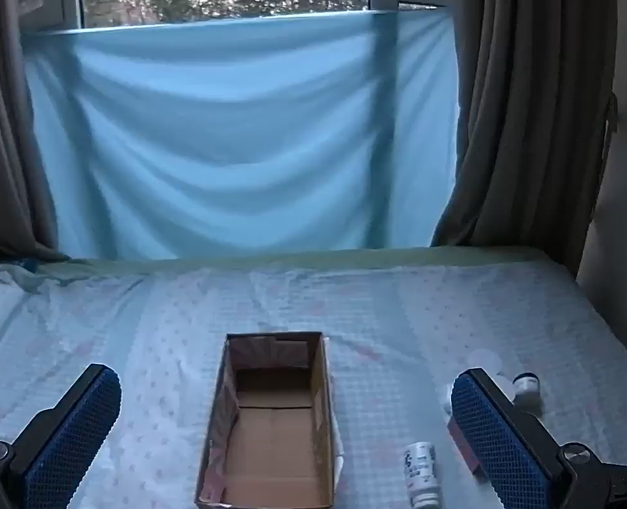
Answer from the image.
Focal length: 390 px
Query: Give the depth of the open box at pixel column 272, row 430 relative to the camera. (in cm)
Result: 62.1
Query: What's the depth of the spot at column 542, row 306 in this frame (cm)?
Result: 88.4
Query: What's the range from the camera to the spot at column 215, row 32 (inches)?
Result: 36.1
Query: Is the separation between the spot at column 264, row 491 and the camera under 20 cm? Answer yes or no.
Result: No
